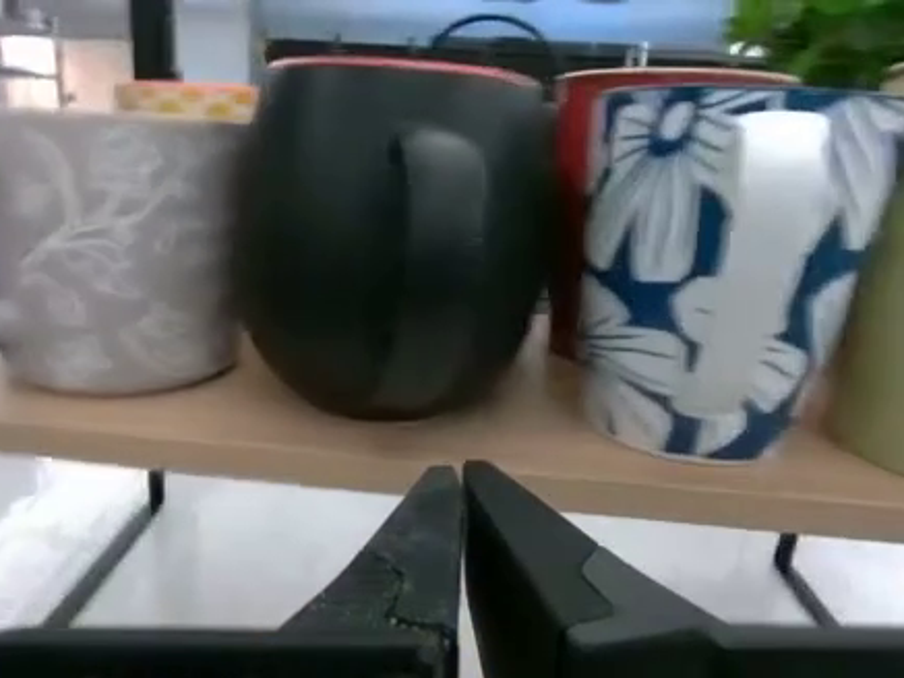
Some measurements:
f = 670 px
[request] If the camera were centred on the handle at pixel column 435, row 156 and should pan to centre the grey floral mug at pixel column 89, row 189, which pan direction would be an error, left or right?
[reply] right
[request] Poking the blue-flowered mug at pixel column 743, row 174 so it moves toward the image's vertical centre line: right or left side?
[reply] right
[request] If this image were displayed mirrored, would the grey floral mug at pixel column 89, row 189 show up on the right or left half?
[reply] right
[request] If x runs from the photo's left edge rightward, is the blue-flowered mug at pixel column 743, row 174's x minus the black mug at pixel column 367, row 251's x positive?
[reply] yes
